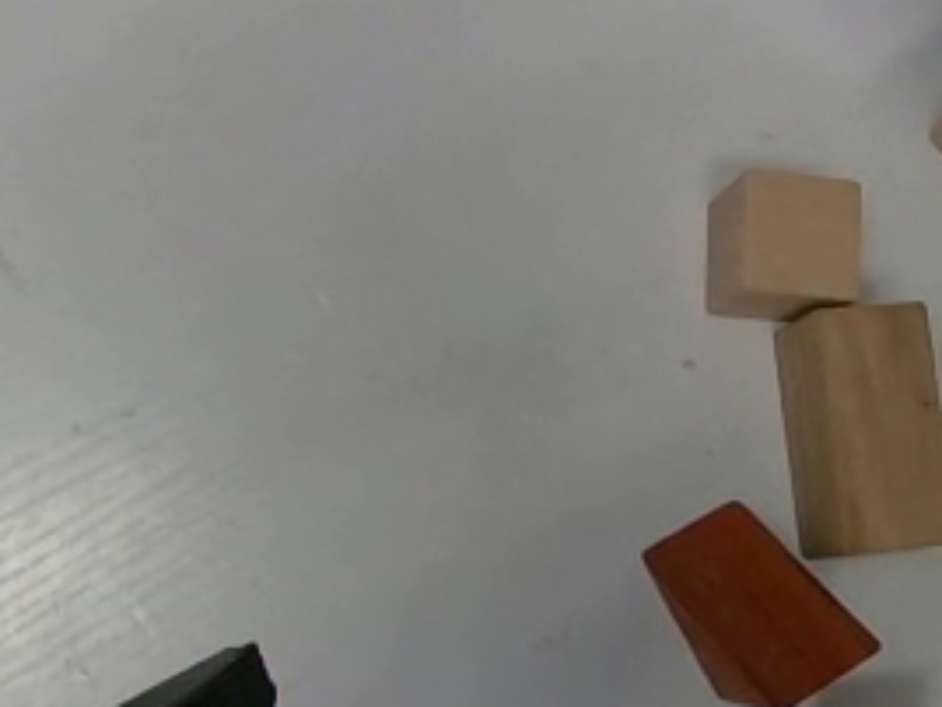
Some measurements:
If this picture were rotated 90 degrees counterclockwise, which of the red block located at (765, 628) or the plain cube located at (782, 229) would be further left?
the plain cube

Pushing the plain cube located at (782, 229) rightward: does that bring it nearer the image centre?
no

